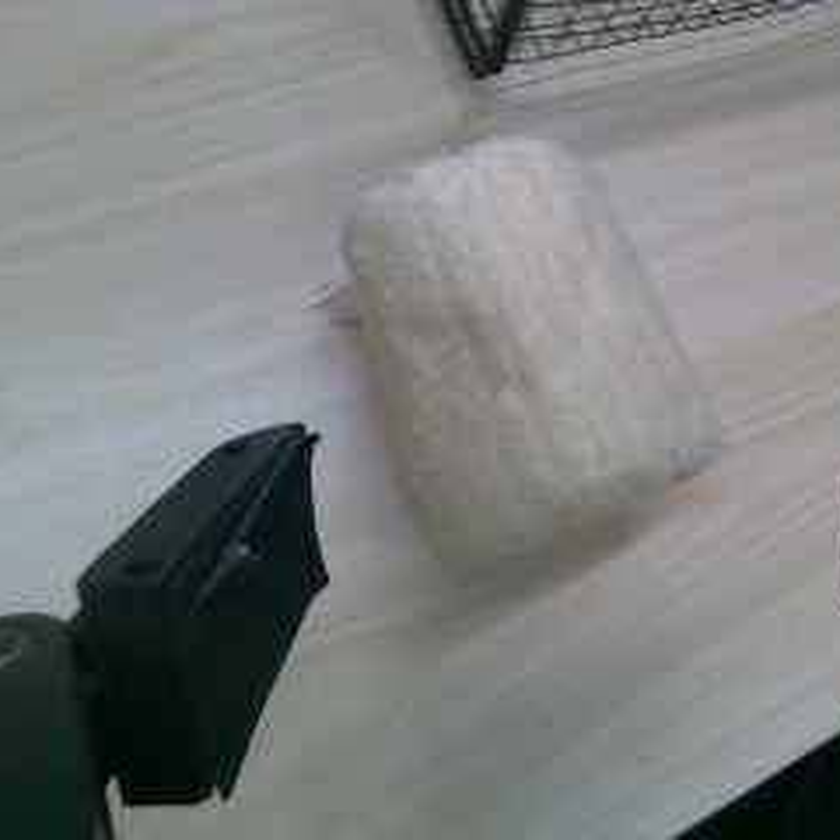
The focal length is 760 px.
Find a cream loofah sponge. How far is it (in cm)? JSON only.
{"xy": [551, 407], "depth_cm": 13.8}
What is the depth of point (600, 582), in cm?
20.0
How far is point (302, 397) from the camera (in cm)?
19.0
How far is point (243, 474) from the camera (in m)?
0.08
